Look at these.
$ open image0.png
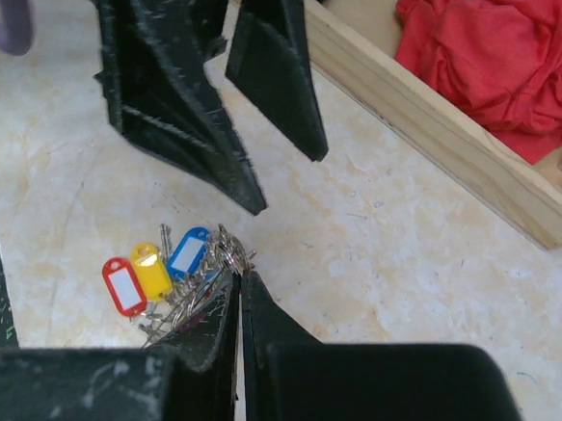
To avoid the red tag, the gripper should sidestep right.
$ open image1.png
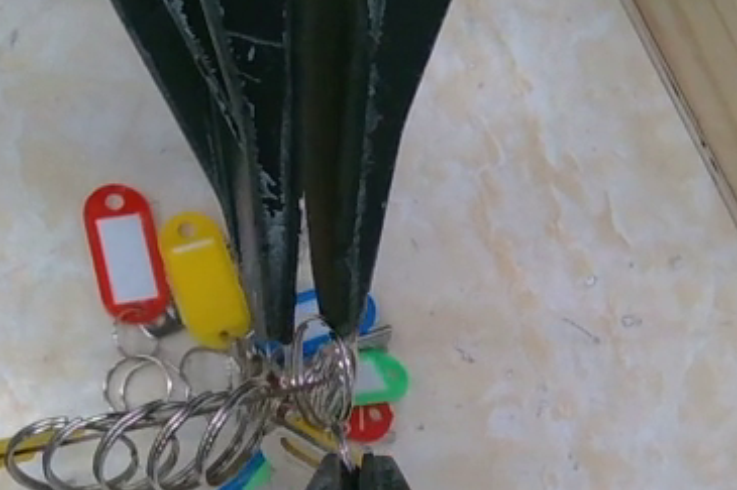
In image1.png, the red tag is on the left.
